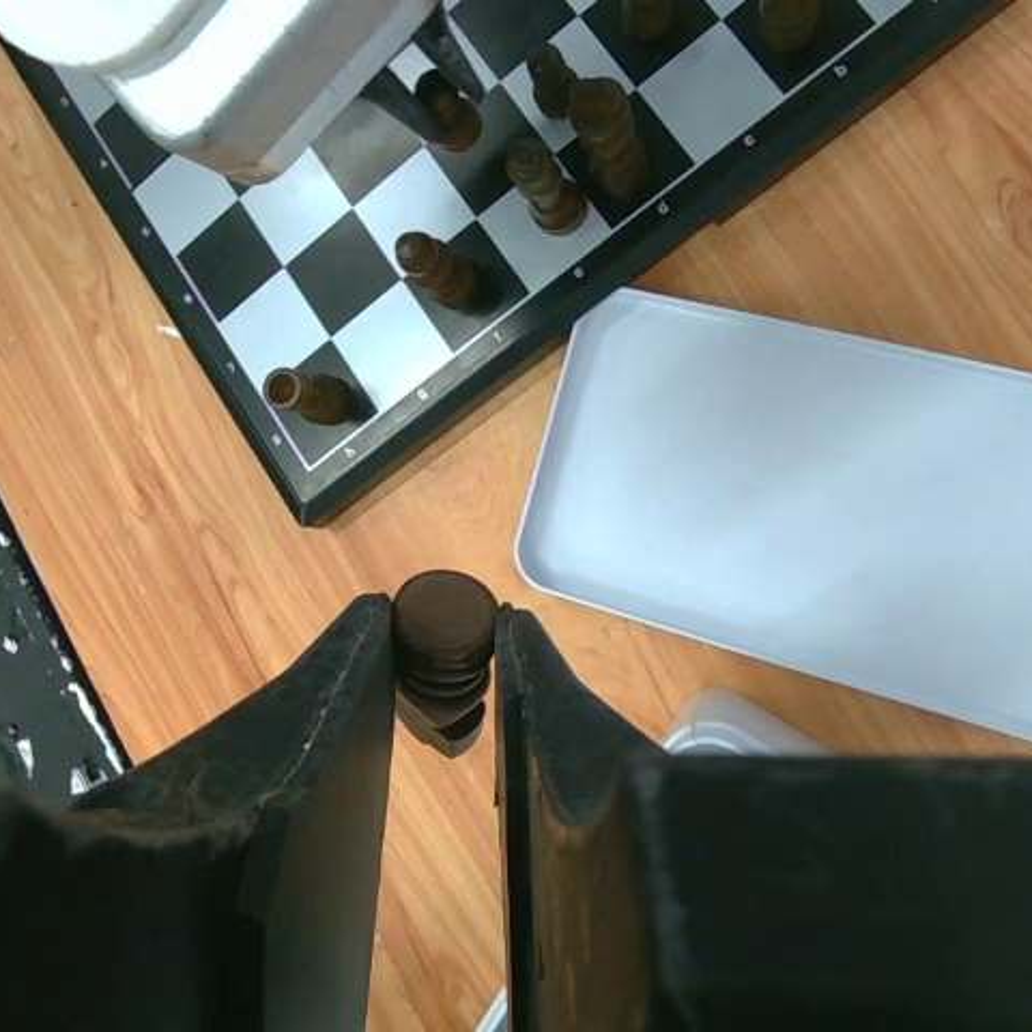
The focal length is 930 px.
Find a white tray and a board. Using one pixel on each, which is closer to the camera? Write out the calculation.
White tray: pixel (929, 525), depth ≈ 27.3 cm
Board: pixel (265, 259), depth ≈ 32.2 cm
Compare the depths: 27.3 < 32.2
Answer: white tray
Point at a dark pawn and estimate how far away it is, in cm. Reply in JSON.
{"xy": [549, 74], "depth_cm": 27.6}
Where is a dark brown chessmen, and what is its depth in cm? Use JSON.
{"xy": [555, 198], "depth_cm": 26.8}
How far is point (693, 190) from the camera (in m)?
0.281
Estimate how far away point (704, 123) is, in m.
0.280
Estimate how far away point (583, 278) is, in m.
0.290
